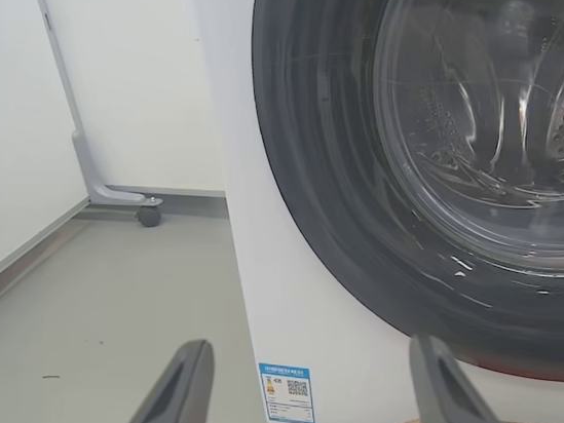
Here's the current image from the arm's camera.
Question: Is pixel <203, 174> farther from the camera than pixel <291, 103>? True or false?
Answer: true

Question: i need the depth for the door at <325, 161>
In cm, please. Number only.
Answer: 46.3

Question: the depth at the blue label at <287, 393> (cm)? Number only.
Answer: 63.7

Question: Quick one: pixel <251, 33> or pixel <217, 233>, which is farther out from the camera?
Answer: pixel <217, 233>

Question: What's the depth to pixel <347, 14> (cm)? Number only.
Answer: 42.9

Question: How far back from the lens is pixel <36, 17> (cm)? Number only.
Answer: 108.2

Question: Find the distance between pixel <23, 228> and the camera. In cm, please. Number only.
Answer: 106.6

Question: Next, the distance between the door at <325, 161> and the blue label at <287, 393>. In cm, please. Number only.
Answer: 33.5

